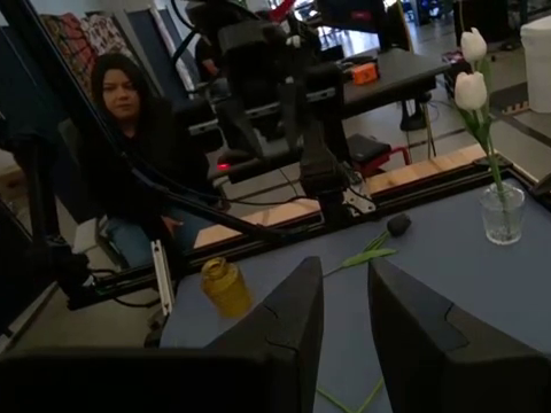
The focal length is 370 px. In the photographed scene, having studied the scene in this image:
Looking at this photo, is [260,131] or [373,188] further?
[373,188]

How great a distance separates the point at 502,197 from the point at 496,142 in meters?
2.26

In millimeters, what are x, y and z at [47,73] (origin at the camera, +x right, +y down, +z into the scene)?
(-364, -213, 634)

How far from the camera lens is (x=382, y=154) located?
220.1cm

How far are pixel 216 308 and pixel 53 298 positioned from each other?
2444 millimetres

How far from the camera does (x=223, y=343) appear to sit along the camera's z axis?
0.201 feet

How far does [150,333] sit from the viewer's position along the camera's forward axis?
716 millimetres

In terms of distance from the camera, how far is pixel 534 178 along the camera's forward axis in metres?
0.67

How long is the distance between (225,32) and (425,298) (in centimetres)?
39.1

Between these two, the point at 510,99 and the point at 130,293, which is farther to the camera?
the point at 510,99

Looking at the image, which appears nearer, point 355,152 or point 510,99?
point 355,152

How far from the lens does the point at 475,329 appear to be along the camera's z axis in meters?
0.06

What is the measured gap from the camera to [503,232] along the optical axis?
0.57 meters

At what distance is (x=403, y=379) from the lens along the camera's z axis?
0.08 metres

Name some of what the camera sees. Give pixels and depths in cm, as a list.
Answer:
- person (132, 126): 155.3 cm

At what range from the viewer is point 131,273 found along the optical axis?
0.90m

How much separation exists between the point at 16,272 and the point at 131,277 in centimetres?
230.1

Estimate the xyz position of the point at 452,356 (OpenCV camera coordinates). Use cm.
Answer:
(2.8, 2.4, 5.6)
